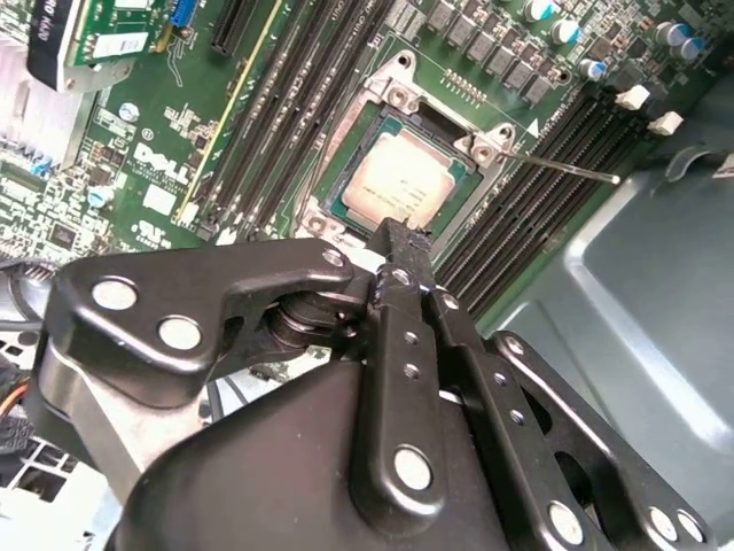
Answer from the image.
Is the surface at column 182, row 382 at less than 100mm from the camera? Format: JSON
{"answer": true}

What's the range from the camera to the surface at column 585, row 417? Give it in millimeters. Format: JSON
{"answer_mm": 103}

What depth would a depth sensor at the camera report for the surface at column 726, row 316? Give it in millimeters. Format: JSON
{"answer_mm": 150}

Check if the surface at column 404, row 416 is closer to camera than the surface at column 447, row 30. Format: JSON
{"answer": true}

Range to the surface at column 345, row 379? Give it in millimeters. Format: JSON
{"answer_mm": 83}

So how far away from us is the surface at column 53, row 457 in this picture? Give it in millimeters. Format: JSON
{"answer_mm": 237}

